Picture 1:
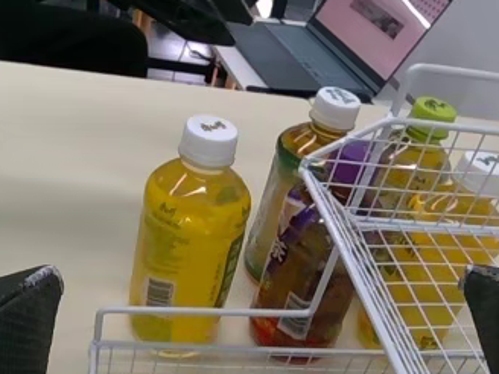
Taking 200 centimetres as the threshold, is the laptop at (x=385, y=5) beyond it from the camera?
No.
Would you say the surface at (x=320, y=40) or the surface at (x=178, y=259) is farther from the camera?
The surface at (x=320, y=40).
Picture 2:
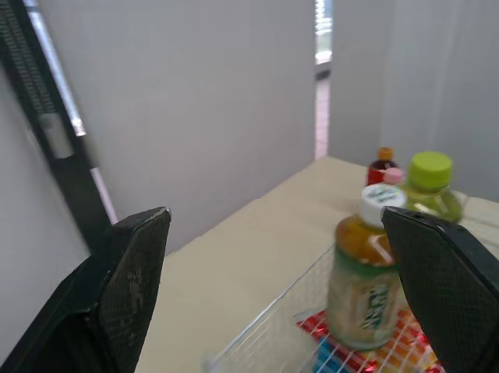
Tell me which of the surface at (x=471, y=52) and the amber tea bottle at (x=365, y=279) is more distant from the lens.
The surface at (x=471, y=52).
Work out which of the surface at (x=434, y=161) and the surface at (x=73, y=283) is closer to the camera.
The surface at (x=73, y=283).
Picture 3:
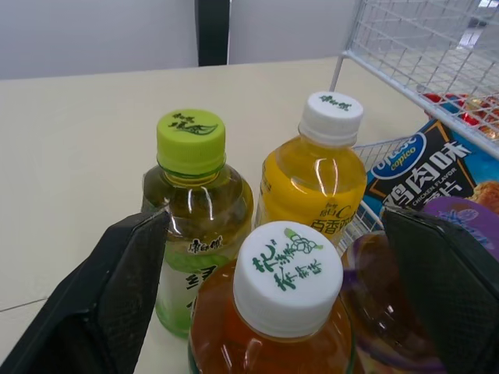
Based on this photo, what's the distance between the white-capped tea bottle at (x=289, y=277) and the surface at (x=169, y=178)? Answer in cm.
About 7.7 centimetres.
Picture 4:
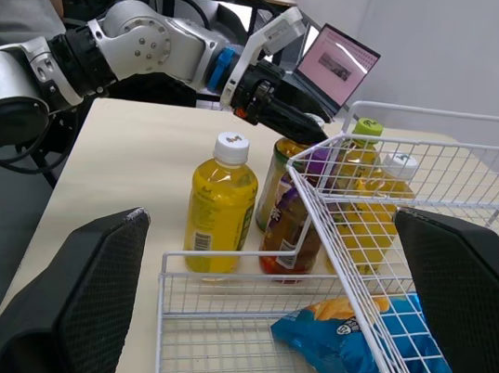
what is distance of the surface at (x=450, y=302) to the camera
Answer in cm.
About 7.7 centimetres.
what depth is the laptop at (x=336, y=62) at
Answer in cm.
About 111.9 centimetres.
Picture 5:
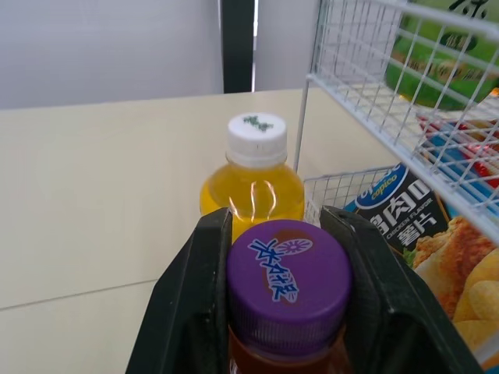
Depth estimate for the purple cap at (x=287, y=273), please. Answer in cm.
About 7.0 centimetres.
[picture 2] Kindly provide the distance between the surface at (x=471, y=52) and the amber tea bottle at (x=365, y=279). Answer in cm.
About 87.8 centimetres.
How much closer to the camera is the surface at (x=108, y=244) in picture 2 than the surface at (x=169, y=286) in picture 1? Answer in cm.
27.0 centimetres.
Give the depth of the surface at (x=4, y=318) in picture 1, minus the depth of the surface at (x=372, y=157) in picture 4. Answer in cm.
-28.2 centimetres.
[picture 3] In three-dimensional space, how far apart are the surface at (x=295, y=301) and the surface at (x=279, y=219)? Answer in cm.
About 10.1 centimetres.
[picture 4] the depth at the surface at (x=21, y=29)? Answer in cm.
About 94.8 centimetres.
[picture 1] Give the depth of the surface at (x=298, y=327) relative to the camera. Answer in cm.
About 36.6 centimetres.
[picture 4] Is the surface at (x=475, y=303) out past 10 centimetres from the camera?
No.
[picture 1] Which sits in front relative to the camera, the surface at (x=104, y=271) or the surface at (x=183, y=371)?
The surface at (x=183, y=371).
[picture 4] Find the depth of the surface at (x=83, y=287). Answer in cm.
About 6.3 centimetres.
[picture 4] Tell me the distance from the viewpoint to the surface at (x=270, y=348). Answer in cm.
About 32.0 centimetres.
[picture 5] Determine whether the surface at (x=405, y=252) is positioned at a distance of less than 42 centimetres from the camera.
Yes.
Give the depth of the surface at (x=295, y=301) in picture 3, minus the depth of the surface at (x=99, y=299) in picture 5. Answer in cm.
-16.4 centimetres.
